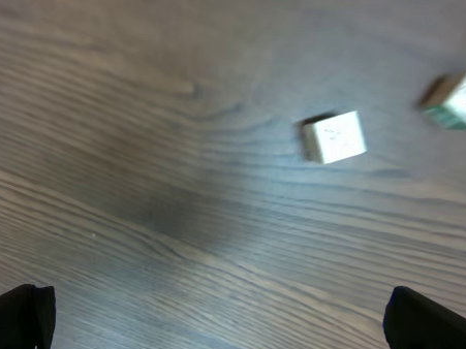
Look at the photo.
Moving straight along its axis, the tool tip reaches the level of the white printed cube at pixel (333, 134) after 0.159 m.
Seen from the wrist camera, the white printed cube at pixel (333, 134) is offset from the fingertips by 0.090 m right.
